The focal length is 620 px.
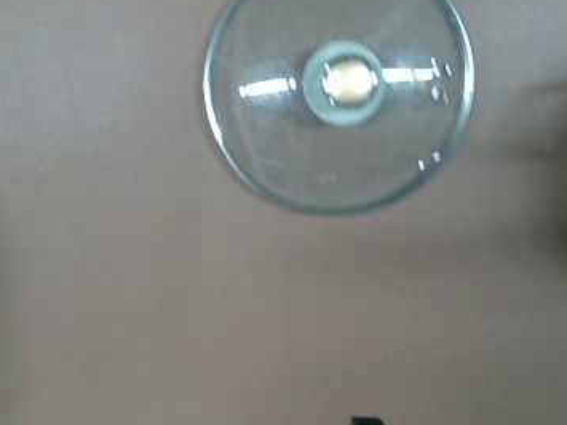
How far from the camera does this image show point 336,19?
0.569 m

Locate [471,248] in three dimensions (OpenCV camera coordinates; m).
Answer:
(0.176, 0.034, 0.611)

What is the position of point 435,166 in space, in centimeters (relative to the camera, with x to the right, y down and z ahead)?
(13.9, -4.2, 59.6)

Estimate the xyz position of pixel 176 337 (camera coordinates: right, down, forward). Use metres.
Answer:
(-0.106, 0.123, 0.601)

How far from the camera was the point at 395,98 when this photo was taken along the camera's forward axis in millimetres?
584

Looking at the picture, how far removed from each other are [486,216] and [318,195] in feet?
0.520

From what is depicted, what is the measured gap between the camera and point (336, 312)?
0.609 meters

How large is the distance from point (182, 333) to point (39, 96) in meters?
0.265

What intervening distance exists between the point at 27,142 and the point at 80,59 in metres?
0.093

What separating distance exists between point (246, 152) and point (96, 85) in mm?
153

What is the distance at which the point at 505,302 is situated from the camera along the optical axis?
0.621m

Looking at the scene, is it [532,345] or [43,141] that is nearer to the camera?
[43,141]

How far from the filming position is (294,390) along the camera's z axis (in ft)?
2.029

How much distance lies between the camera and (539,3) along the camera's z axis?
22.93 inches

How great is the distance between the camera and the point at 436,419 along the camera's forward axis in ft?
2.079

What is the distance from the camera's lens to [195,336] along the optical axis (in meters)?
0.602

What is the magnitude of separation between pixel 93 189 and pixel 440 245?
1.093 feet

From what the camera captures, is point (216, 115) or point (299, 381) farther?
point (299, 381)

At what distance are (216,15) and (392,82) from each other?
0.562ft

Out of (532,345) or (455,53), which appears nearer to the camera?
(455,53)

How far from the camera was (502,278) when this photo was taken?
617 millimetres
